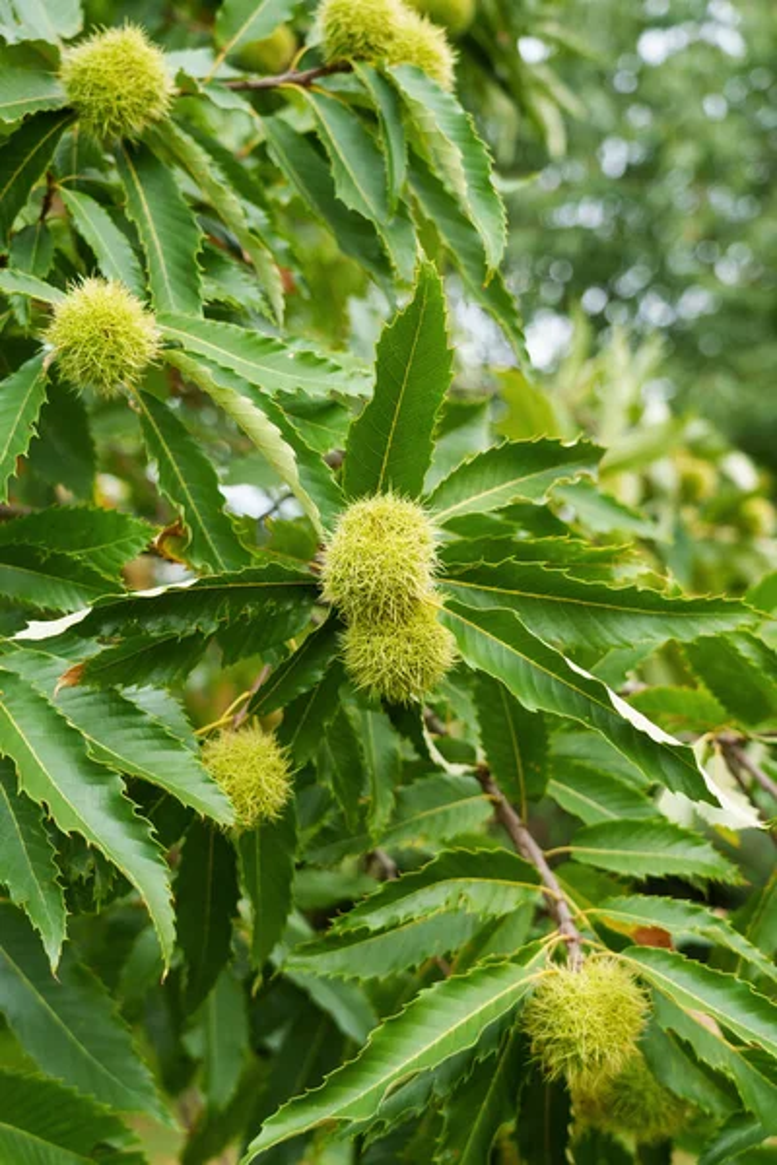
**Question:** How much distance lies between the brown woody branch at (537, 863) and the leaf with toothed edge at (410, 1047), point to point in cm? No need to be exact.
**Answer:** About 18 centimeters

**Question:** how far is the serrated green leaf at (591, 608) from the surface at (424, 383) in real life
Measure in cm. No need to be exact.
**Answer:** About 13 centimeters

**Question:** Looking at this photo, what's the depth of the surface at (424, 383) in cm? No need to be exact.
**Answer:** About 79 centimeters

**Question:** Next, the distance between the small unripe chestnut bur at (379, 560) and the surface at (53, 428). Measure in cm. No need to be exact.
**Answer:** About 34 centimeters

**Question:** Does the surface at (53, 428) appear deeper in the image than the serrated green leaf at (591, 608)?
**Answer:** Yes

